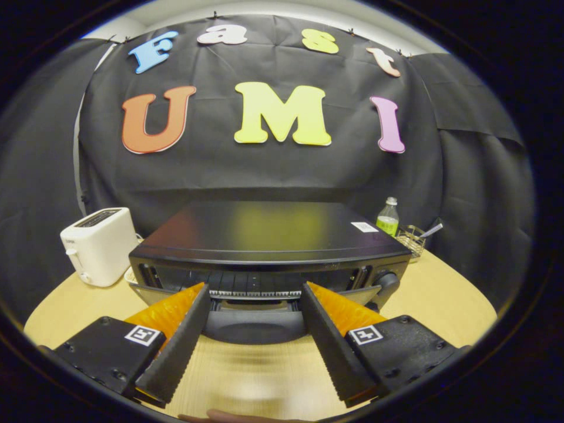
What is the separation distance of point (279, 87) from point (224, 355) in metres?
0.891

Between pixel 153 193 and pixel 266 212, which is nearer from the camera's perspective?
pixel 266 212

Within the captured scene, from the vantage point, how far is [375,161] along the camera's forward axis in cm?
69.1

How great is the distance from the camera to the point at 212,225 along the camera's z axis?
0.256 m

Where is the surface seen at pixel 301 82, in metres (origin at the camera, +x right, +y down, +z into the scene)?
(0.099, -0.595, 0.605)

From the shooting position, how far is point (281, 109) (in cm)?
61.0

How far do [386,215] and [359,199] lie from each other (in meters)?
0.288

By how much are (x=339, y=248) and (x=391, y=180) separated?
690 mm

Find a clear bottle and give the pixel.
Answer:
(388, 217)

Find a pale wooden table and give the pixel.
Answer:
(452, 299)

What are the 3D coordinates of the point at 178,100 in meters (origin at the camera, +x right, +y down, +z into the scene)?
(-0.361, -0.482, 0.524)

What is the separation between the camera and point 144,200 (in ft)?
1.880

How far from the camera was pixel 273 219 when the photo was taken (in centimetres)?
28.9

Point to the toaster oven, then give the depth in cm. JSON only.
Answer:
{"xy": [269, 249], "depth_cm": 19.8}

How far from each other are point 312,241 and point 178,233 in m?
0.168

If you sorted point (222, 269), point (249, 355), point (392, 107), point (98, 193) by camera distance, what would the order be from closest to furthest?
1. point (222, 269)
2. point (249, 355)
3. point (98, 193)
4. point (392, 107)

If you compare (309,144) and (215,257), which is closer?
(215,257)

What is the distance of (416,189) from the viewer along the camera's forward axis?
2.479 feet

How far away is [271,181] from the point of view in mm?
646

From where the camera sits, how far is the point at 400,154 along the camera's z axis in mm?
706

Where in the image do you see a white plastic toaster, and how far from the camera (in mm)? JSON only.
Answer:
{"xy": [99, 245], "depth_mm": 261}
